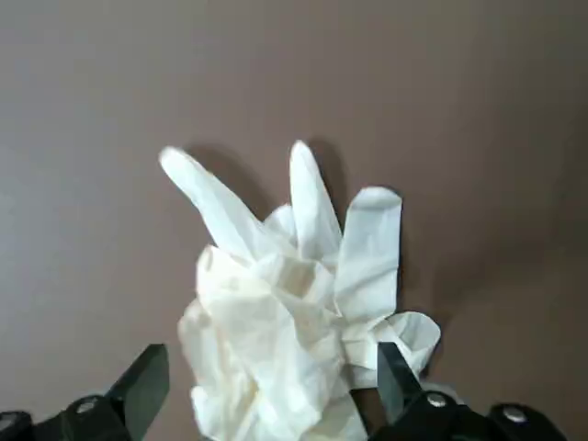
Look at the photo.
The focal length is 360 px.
How far off is point (x=520, y=375) from whoever took this picture (millimeters)? 191 millimetres
Find the depth of point (x=47, y=92). Give it in millimeters. 147 millimetres
What distance separates point (x=127, y=255) from the camera (millimeters)? 163 millimetres
Estimate depth: the gloves at (x=285, y=311). Give it in millimeters. 154 millimetres
Depth reading at point (x=319, y=232) (millimeters)? 161 millimetres
